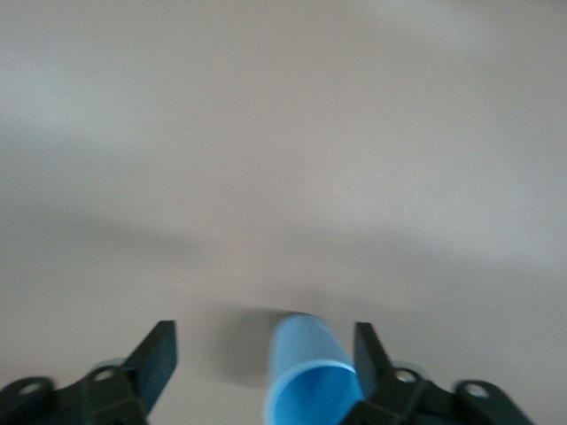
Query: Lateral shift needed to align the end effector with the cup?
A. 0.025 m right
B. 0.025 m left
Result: A
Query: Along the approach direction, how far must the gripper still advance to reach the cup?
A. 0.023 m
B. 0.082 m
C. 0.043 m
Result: B
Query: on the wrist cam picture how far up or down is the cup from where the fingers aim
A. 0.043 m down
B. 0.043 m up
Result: A
